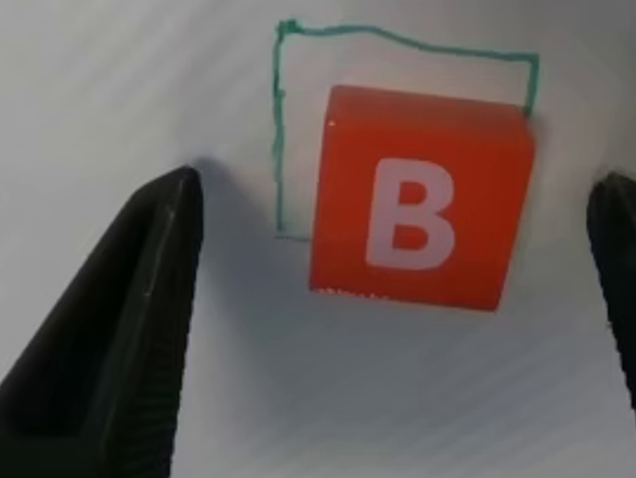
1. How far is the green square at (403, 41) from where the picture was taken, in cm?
11.5 centimeters
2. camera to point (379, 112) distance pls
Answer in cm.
11.0 centimeters
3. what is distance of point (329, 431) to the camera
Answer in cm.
15.0 centimeters
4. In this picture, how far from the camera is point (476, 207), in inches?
4.3 inches
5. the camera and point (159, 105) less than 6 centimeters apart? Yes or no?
no
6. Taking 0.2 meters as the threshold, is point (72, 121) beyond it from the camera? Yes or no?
no
